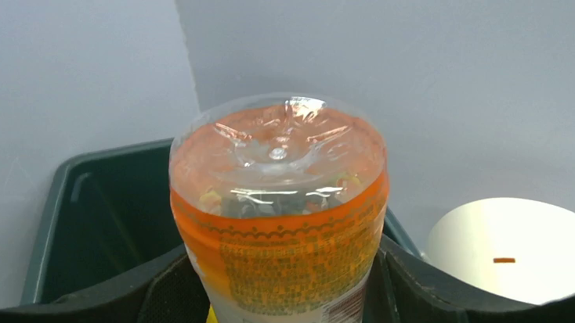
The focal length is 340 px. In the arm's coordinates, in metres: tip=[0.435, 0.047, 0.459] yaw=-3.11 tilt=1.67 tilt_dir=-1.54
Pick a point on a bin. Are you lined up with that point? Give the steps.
Bin: pixel (49, 227)
Spot straight below the gripper: (288, 234)
Error right in the image ≈ -0.189 m
Error up in the image ≈ 0.080 m
Image right, in the arm's axes = (cos(yaw), sin(yaw)) = (cos(-3.11), sin(-3.11)) = (-1.000, -0.032)
Image up, in the arm's axes = (-sin(yaw), cos(yaw)) = (0.032, -1.000)
Move = error right × image right + error up × image up = -0.189 × (-1.000, -0.032) + 0.080 × (0.032, -1.000) = (0.192, -0.074) m
Goal = tip + move = (0.435, 0.047) + (0.192, -0.074) = (0.627, -0.027) m
Distance to move = √(0.192² + (-0.074)²) = 0.206 m
Lined up (within 0.02 m)? 0.206 ≥ 0.02, so no
